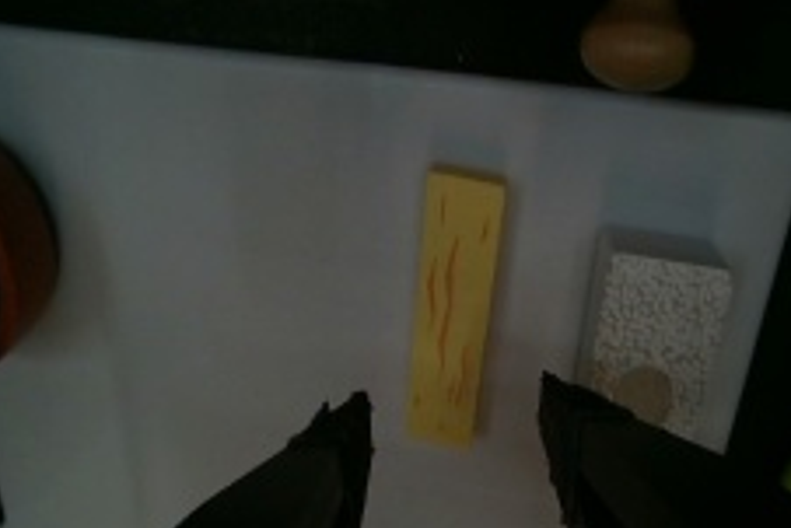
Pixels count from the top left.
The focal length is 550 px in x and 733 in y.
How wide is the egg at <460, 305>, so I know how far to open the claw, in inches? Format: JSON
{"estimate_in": 1.0}

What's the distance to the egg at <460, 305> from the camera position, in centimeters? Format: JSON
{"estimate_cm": 19.3}

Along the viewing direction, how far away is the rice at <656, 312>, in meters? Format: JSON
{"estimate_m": 0.170}

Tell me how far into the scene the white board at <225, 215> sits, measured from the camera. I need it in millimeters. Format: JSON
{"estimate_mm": 207}

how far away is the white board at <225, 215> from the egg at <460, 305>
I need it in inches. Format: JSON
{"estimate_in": 3.7}

